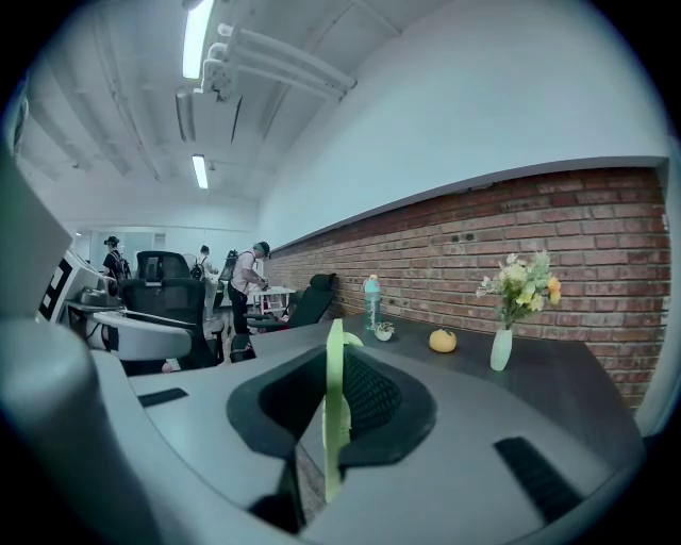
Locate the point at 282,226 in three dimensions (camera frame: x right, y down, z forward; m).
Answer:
(-0.900, -0.673, 2.399)

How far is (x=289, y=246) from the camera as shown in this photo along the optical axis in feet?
8.24

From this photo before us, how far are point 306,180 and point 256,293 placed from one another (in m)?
1.58

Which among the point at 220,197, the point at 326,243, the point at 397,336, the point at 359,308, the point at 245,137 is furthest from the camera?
the point at 220,197

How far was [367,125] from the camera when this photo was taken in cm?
94.6

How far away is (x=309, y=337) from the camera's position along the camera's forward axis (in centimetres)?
68.0

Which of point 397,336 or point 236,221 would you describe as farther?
point 236,221

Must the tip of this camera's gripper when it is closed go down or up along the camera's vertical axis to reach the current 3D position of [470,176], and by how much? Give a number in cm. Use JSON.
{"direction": "up", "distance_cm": 44.4}

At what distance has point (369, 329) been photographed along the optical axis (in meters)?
0.78

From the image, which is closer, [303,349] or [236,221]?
[303,349]

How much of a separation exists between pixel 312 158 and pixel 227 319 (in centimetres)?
340.9

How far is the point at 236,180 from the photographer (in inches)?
123.47

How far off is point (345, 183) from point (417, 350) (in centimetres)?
119.4

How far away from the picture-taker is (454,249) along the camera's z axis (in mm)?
701

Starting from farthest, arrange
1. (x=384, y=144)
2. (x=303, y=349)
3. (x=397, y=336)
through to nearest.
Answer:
(x=384, y=144), (x=397, y=336), (x=303, y=349)

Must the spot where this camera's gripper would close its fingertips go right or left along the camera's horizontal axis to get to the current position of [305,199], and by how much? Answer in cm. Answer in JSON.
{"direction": "left", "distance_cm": 37.9}

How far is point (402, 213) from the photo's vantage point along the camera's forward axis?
36.96 inches

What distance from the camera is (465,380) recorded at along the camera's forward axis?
0.32 m

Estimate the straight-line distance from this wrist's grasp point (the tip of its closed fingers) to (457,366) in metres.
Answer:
0.53

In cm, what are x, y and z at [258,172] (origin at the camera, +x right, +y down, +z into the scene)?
(-177.1, -208.4, 296.0)

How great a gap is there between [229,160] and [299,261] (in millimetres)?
2546

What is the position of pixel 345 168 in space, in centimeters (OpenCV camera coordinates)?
(4.5, -80.7, 116.8)

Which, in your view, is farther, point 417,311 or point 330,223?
point 330,223

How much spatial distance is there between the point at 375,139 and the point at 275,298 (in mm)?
2127

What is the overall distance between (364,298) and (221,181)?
13.903 ft

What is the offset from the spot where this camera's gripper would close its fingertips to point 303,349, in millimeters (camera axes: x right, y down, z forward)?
(-131, 257, 463)

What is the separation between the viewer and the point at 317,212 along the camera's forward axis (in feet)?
4.95
